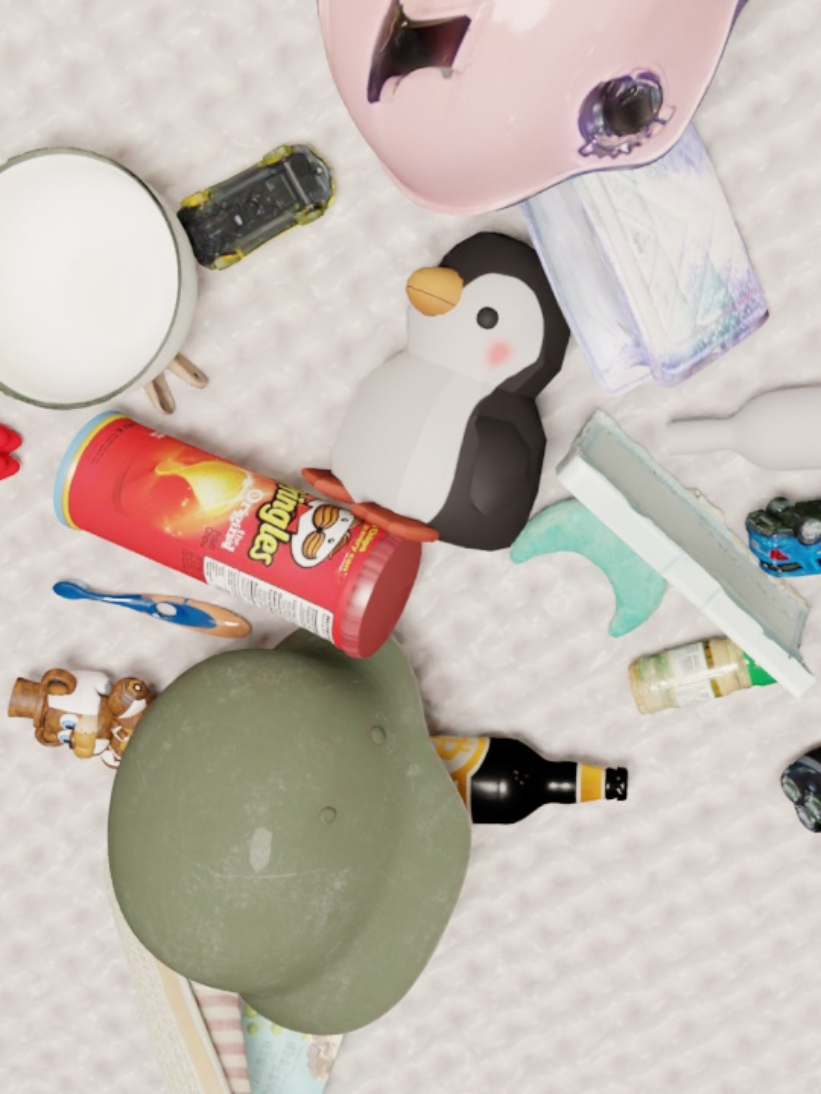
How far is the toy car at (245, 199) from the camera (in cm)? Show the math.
Edge pixels: (190, 243), (329, 166)
Real size across the view ≈ 9.8 cm
Size in the image = √((329 − 190)² + (243 − 166)²) = 159 px
Focal length ≈ 1400 px
Distance from the camera = focal length × real size / size in the image = 1400 × 9.8 / 159 = 86.3 cm
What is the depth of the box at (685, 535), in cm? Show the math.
Edge pixels: (565, 455), (814, 682)
Real size across the view ≈ 20.8 cm
Size in the image = √((814 − 565)² + (682 − 455)²) = 337 px
Distance from the camera = focal length × real size / size in the image = 1400 × 20.8 / 337 = 86.4 cm
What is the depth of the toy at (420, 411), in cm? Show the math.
Edge pixels: (535, 252), (383, 528)
Real size across the view ≈ 19.2 cm
Size in the image = √((535 − 383)² + (528 − 252)²) = 315 px
Distance from the camera = focal length × real size / size in the image = 1400 × 19.2 / 315 = 85.3 cm
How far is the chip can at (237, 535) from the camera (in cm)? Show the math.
Edge pixels: (65, 454), (404, 609)
Real size across the view ≈ 23.4 cm
Size in the image = √((404 − 65)² + (609 − 454)²) = 373 px
Distance from the camera = focal length × real size / size in the image = 1400 × 23.4 / 373 = 87.8 cm
